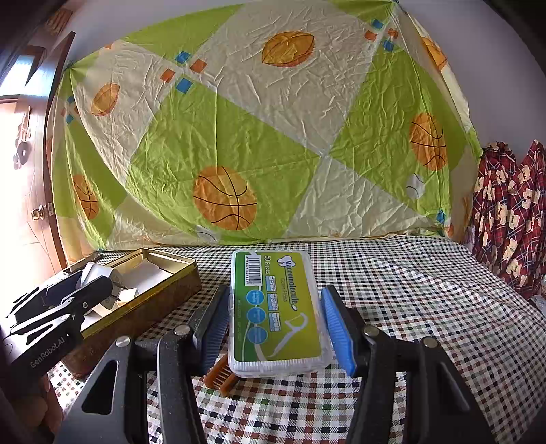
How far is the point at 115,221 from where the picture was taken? roughly 0.512 m
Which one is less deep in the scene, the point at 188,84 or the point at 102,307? the point at 102,307
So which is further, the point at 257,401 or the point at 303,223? the point at 303,223
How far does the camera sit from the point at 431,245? roughly 0.387 m
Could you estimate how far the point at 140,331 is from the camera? roughly 0.221 m
